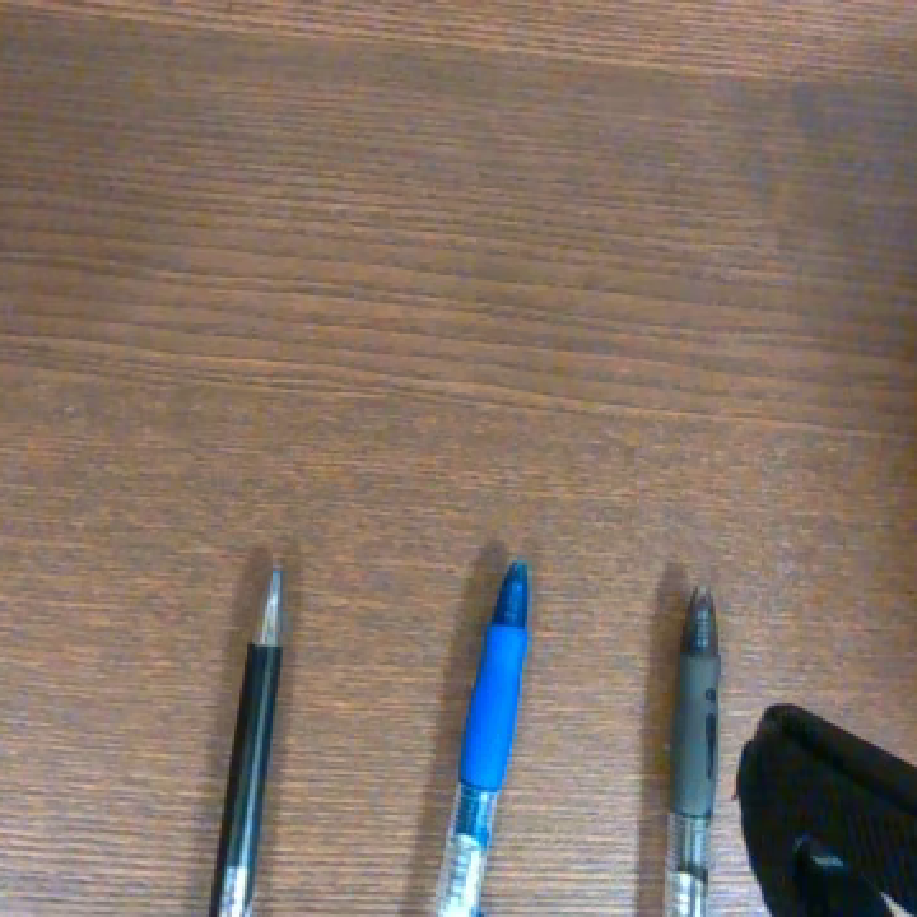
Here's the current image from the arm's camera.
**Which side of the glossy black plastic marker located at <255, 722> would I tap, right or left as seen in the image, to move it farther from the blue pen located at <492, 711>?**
right

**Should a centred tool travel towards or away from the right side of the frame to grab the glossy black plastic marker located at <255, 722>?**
away from

